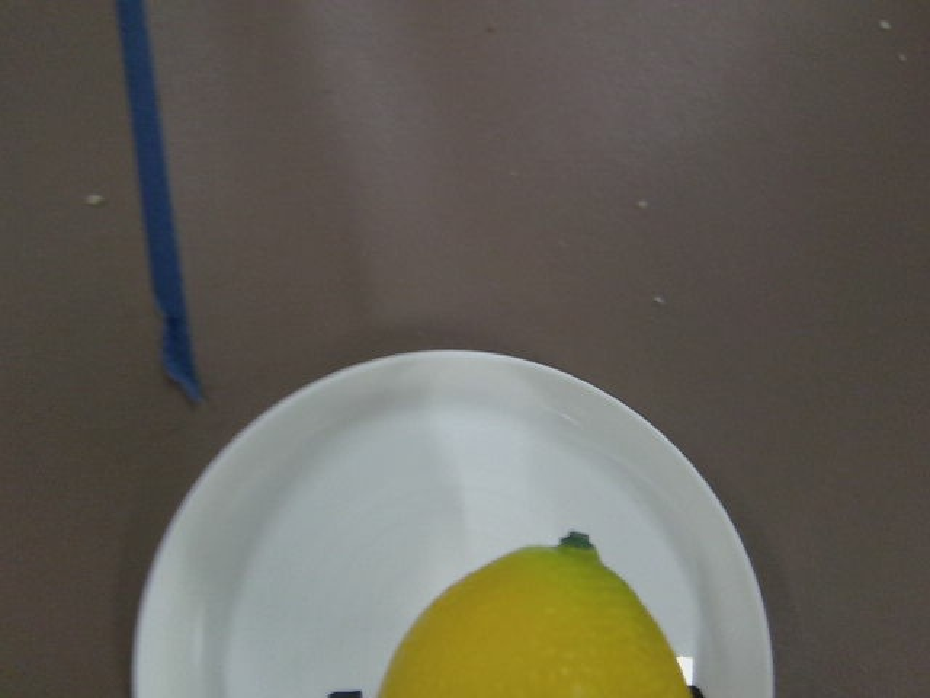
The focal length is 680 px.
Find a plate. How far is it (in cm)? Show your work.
Position in the image: (291, 540)
Opposite edges: (170, 524), (731, 524)
Size in pixels = 731 − 170 = 561 px
Physical size ≈ 18.4 cm
Depth = focal length × physical size ÷ size in pixels = 680 × 18.4 ÷ 561 = 22.3 cm
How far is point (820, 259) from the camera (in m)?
0.252
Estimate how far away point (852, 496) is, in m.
0.243
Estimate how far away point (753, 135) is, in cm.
25.6
